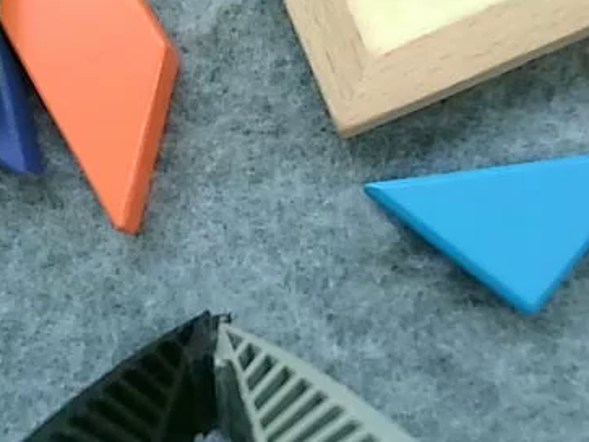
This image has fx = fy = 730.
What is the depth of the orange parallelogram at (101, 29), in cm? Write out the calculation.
Actual size ≈ 2.5 cm
Opposite edges: (26, 73), (147, 3)
Apparent size = √((147 - 26)² + (73 - 3)²) = 140 px
Distance = focal length × actual size / apparent size = 730 × 2.5 / 140 = 13.0 cm
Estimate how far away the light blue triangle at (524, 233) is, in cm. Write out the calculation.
Actual size ≈ 2.3 cm
Opposite edges: (515, 164), (534, 311)
Apparent size = √((534 - 515)² + (311 - 164)²) = 148 px
Distance = focal length × actual size / apparent size = 730 × 2.3 / 148 = 11.3 cm
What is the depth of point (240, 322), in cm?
12.9
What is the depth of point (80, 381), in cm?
13.5
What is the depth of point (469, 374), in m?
0.121
